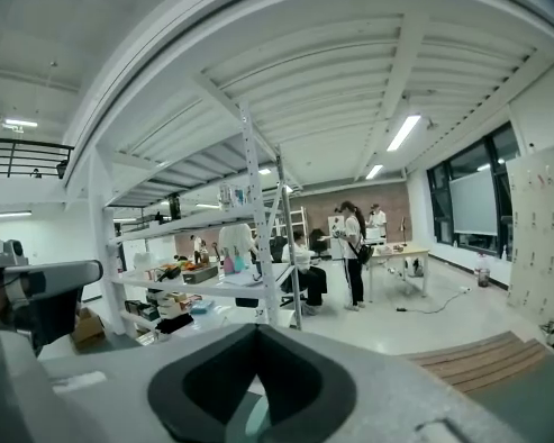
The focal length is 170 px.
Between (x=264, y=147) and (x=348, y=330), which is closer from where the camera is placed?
(x=264, y=147)

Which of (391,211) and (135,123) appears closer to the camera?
(135,123)

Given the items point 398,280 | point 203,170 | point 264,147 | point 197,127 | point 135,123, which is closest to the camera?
point 264,147

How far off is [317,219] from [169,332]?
508.2 cm

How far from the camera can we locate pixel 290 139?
2849 mm

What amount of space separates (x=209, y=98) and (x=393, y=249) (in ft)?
10.401

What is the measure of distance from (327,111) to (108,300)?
3698 millimetres

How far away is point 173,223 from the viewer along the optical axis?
3.095 ft

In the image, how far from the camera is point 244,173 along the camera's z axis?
4.785 ft

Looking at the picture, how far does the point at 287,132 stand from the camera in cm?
267.2

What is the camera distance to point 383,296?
248.0cm

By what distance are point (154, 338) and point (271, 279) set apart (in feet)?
6.117

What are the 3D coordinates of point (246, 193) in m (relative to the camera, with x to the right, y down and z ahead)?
(-0.162, -0.151, 0.911)

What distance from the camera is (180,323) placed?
1.142 meters

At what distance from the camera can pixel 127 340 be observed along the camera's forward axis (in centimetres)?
118.1

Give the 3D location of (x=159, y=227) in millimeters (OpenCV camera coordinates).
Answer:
(-795, 28, 994)

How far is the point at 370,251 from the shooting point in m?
2.118

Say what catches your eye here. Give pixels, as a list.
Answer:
- dustpan [252, 413]
